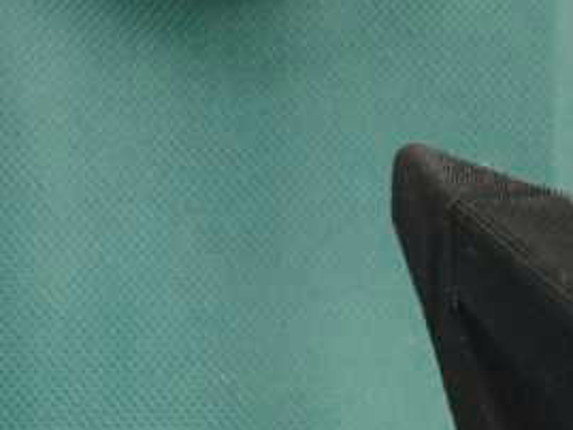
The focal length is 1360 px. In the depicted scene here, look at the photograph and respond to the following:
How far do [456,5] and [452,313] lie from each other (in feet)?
0.343

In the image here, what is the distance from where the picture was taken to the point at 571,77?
243 millimetres

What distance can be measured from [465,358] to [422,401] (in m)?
0.099

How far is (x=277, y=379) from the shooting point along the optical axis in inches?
9.34

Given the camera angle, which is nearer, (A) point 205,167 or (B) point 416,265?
(B) point 416,265

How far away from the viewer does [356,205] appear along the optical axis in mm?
238

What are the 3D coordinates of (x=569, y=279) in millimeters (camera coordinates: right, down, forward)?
(23, 5, 115)

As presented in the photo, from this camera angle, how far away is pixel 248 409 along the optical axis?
9.31 inches

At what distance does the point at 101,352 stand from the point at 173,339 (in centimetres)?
1.3

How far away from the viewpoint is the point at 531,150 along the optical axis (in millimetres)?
242

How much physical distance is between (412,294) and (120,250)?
5.1 cm

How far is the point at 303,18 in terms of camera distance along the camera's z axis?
0.775ft

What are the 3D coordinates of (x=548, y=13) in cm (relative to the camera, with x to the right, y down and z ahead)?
(4.6, -3.5, 24.2)

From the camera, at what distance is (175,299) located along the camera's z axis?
9.23 inches

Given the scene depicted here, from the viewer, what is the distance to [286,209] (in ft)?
0.777

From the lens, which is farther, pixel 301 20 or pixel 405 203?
pixel 301 20

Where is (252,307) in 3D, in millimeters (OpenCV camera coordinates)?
(-6, 16, 236)

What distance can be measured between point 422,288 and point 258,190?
8.1 centimetres

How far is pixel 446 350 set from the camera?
15.0 centimetres

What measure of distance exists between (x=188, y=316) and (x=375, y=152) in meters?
0.043

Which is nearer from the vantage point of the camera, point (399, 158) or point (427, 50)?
point (399, 158)
